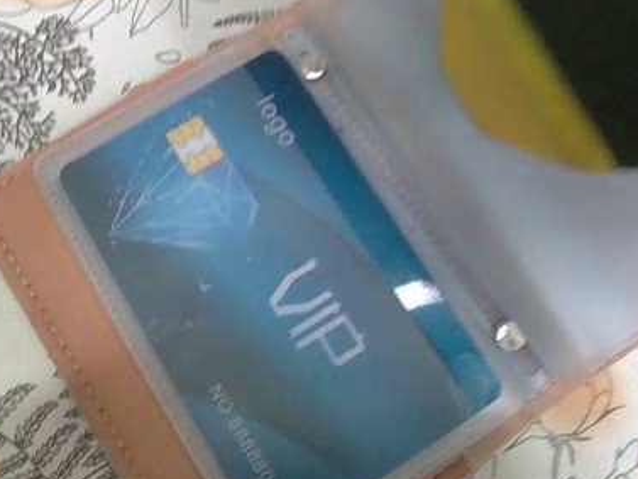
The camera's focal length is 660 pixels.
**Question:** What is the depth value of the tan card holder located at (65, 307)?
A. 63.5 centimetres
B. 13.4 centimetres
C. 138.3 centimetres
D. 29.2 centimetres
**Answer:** B

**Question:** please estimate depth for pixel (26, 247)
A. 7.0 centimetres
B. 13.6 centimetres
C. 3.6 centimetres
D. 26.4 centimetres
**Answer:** B

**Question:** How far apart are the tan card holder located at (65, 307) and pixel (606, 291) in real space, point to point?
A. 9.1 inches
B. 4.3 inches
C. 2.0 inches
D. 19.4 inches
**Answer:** B

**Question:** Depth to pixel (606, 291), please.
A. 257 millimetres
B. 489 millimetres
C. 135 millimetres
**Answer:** C

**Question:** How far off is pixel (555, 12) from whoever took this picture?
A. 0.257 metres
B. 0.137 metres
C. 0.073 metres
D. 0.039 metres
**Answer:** C

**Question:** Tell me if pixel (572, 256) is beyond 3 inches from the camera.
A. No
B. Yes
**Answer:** B

